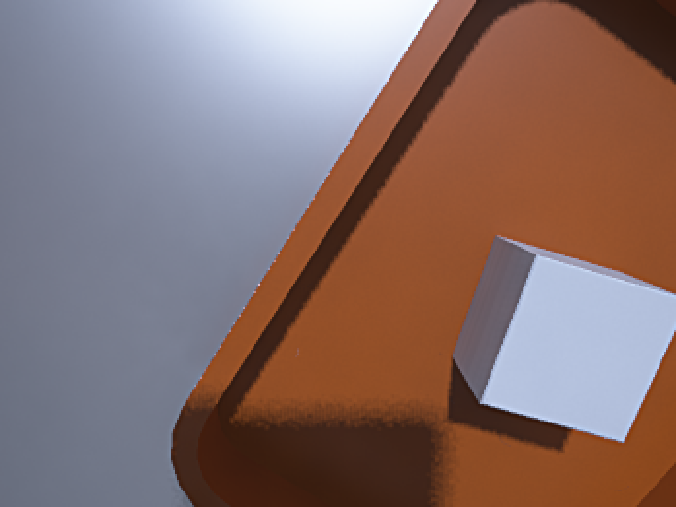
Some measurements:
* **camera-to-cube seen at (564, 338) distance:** 5.0 in.
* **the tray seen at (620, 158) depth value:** 6.1 in.
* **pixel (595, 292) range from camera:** 4.9 in.
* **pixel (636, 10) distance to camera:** 5.9 in.
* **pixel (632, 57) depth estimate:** 5.9 in.
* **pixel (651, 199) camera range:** 6.1 in.
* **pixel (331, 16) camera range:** 6.0 in.
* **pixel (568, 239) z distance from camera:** 6.2 in.
